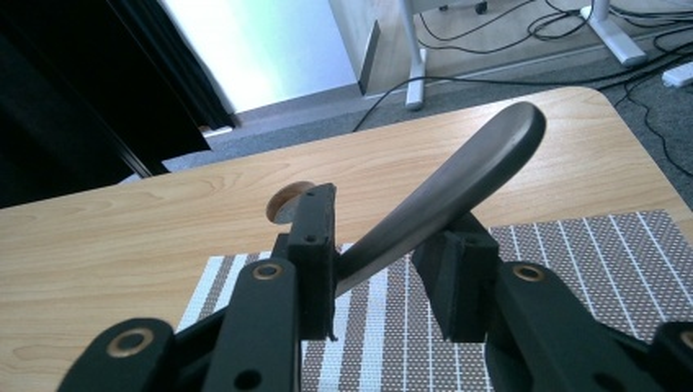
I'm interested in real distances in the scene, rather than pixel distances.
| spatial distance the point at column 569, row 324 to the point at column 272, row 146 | 1697 millimeters |
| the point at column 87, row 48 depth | 1164 millimeters |
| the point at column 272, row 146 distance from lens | 1689 millimeters |
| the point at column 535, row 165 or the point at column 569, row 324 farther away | the point at column 535, row 165 |
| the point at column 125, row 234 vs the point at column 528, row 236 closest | the point at column 528, row 236 |
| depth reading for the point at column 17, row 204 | 1184 millimeters |
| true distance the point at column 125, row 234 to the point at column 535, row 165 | 381 millimeters |
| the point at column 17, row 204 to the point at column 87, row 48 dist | 577 millimeters |
